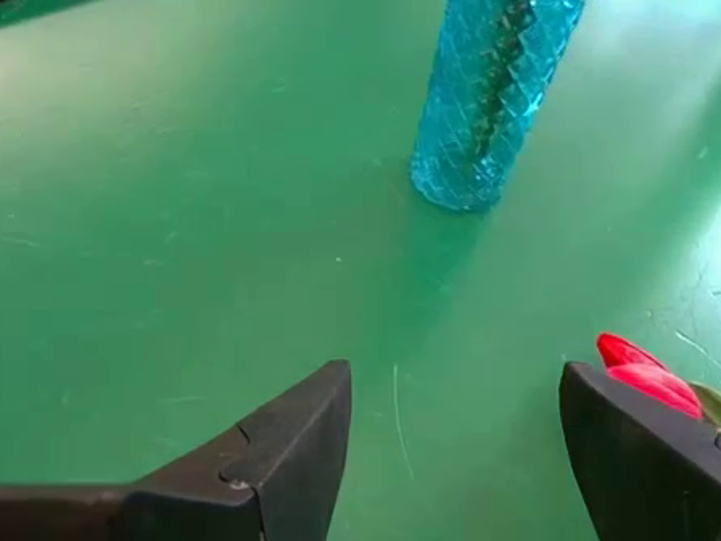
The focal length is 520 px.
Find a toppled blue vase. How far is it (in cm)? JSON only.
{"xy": [504, 37], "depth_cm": 20.8}
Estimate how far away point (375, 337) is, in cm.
23.5
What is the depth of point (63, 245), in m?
0.23
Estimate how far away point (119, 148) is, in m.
0.27
